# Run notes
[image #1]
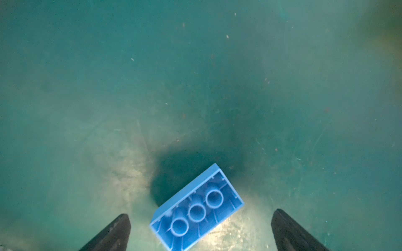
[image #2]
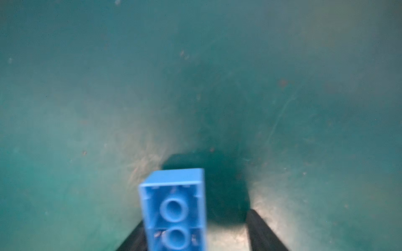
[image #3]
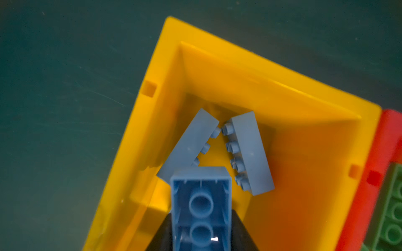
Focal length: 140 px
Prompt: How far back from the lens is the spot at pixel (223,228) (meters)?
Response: 0.075 m

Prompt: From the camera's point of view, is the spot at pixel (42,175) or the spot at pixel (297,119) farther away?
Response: the spot at pixel (42,175)

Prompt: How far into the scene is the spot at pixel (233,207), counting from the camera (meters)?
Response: 0.148 m

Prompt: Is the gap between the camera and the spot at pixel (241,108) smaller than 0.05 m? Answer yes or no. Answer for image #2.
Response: no

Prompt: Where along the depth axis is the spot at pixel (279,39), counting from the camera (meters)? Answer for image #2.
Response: 0.081 m

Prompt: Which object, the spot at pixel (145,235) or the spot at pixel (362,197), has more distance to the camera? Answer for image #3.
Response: the spot at pixel (145,235)

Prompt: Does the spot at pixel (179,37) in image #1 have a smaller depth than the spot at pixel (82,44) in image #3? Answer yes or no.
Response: yes

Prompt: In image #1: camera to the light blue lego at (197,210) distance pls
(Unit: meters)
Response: 0.105 m

